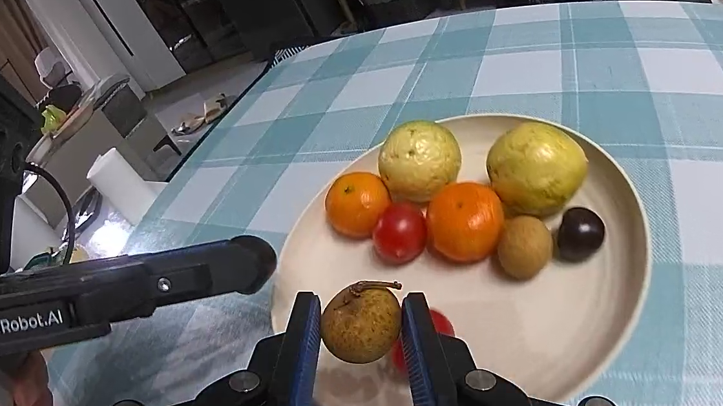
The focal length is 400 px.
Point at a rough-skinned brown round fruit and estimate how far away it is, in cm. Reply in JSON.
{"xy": [360, 326], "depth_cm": 11.0}
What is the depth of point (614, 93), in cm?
24.1
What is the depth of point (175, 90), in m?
2.73
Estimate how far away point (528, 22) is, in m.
0.36
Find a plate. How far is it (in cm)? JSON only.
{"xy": [546, 332], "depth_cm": 15.7}
